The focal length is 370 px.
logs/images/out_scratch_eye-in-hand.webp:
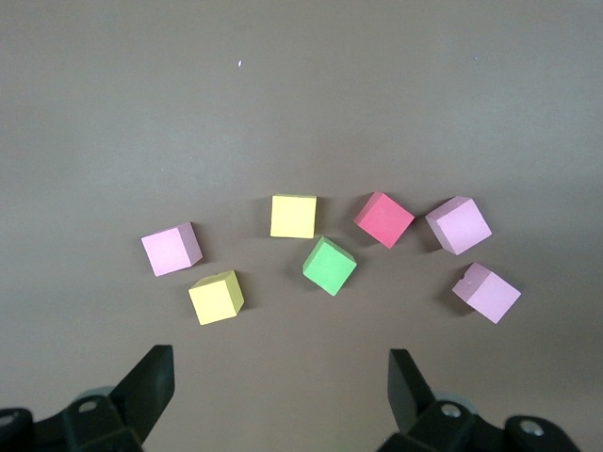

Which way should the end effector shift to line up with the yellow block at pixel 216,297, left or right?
left
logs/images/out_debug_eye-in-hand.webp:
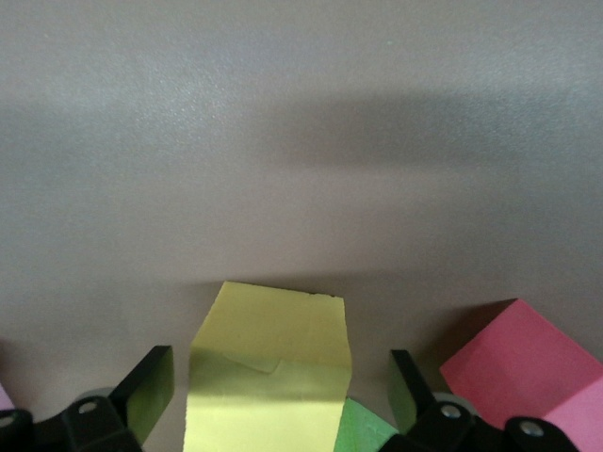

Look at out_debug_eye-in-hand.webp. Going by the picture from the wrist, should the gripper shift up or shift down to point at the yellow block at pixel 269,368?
up
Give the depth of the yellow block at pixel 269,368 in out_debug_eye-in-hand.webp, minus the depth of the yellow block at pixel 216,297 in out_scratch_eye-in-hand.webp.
-41.9cm
